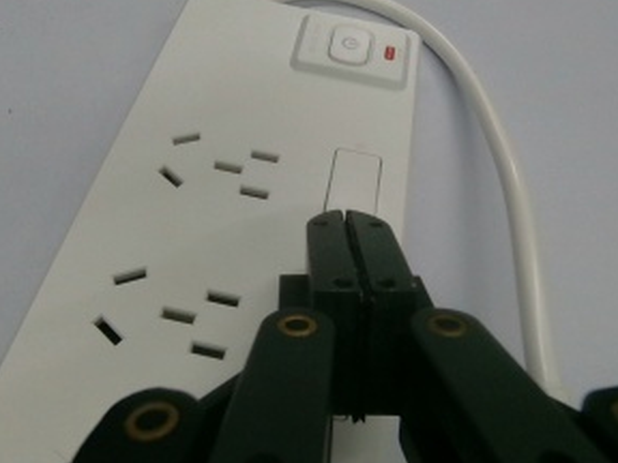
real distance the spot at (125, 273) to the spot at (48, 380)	0.03 metres.
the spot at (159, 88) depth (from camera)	0.14 metres.
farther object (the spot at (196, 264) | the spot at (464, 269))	The spot at (464, 269).
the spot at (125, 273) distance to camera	0.11 metres.
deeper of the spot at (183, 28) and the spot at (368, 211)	The spot at (183, 28).
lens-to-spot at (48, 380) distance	0.10 metres.
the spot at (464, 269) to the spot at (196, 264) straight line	0.09 metres.
